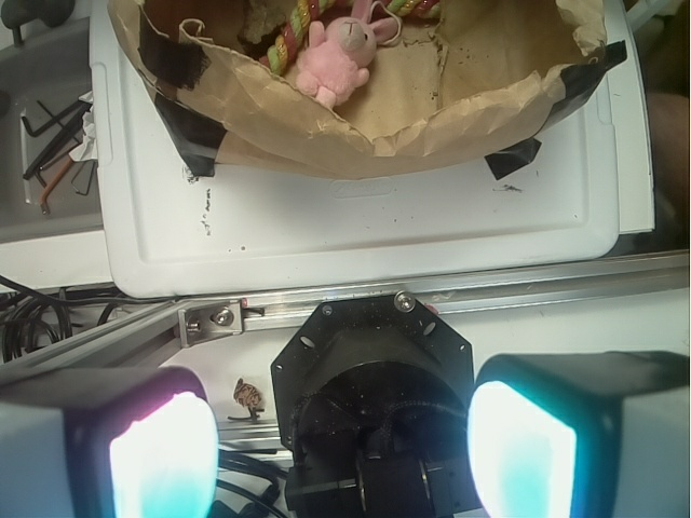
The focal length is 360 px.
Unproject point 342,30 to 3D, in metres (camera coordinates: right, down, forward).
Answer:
(0.010, -0.162, 0.239)

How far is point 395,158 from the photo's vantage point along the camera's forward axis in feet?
0.509

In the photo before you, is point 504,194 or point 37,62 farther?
point 37,62

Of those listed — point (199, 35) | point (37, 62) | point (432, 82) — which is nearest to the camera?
point (199, 35)

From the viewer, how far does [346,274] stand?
29.7 cm

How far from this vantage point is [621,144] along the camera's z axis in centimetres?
28.4

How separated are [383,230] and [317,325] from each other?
95 mm

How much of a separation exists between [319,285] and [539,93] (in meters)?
0.204

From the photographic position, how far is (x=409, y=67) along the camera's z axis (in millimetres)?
280

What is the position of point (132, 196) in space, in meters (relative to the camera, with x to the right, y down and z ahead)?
(-0.167, -0.058, 0.298)

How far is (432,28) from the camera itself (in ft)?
0.901

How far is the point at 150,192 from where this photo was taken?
300 millimetres

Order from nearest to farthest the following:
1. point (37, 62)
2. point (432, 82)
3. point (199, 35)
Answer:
point (199, 35), point (432, 82), point (37, 62)

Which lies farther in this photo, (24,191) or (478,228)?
(24,191)

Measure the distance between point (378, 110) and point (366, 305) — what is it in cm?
15.8

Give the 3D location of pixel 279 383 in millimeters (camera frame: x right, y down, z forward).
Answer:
(-41, 100, 298)

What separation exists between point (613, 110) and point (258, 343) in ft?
1.230

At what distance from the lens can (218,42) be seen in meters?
0.280

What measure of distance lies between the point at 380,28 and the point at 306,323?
0.238 m

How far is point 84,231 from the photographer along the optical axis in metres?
0.331

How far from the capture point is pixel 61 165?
402 millimetres

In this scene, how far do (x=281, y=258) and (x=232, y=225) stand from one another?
0.050 metres
